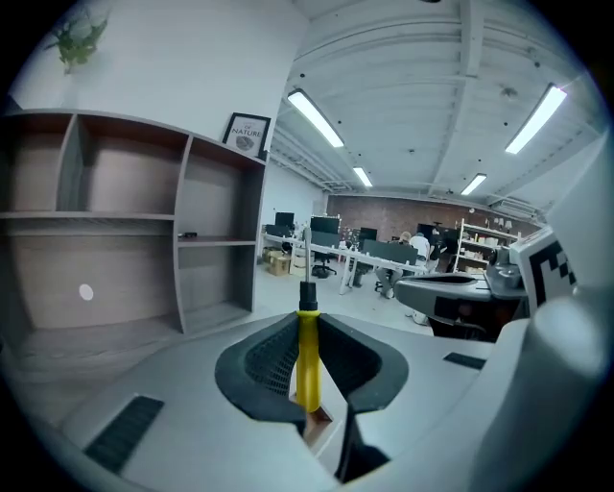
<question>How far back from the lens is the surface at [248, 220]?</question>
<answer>about 52 cm</answer>
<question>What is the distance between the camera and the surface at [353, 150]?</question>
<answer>about 288 cm</answer>
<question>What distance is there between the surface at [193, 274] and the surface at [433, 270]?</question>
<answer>about 440 cm</answer>
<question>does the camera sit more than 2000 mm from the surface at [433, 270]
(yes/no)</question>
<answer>yes</answer>
